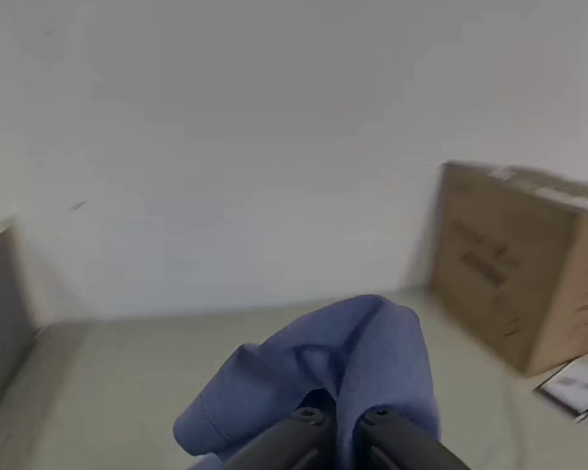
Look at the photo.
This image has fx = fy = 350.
measured distance pixel (43, 259) to pixel (128, 303) (metres): 0.34
which nearer pixel (504, 103) or pixel (88, 46): pixel (88, 46)
pixel (430, 187) depth (from camera) (metres): 1.22
range pixel (59, 49) to pixel (377, 95) (metres): 1.02
depth at pixel (128, 303) (metres): 1.13
